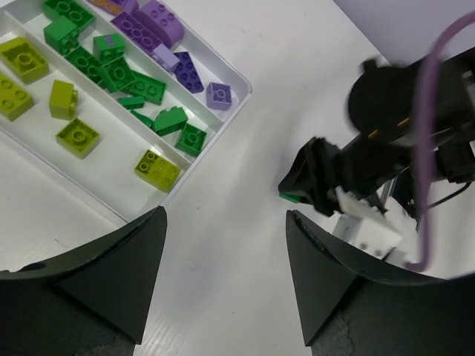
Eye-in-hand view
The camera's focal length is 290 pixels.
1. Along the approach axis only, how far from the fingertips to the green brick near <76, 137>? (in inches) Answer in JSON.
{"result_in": 6.5}
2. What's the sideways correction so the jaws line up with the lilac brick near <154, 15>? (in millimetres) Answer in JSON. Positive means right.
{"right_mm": -108}
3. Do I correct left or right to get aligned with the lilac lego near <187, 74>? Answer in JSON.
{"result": "left"}
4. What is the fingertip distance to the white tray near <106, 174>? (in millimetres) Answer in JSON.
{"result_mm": 246}
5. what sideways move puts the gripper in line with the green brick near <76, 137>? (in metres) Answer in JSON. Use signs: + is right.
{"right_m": -0.180}
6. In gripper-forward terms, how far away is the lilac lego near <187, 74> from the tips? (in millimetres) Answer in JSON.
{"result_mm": 298}
